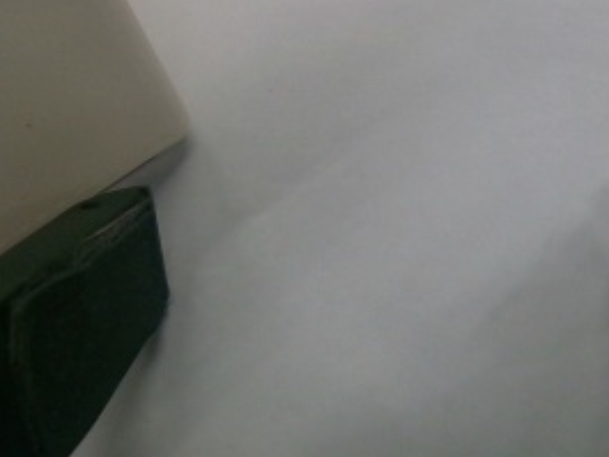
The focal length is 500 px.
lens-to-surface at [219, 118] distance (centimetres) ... 11.7
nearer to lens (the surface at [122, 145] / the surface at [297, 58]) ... surface at [122, 145]
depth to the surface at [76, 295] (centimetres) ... 6.8
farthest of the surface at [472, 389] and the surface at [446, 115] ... surface at [446, 115]
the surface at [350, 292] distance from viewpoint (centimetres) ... 9.8
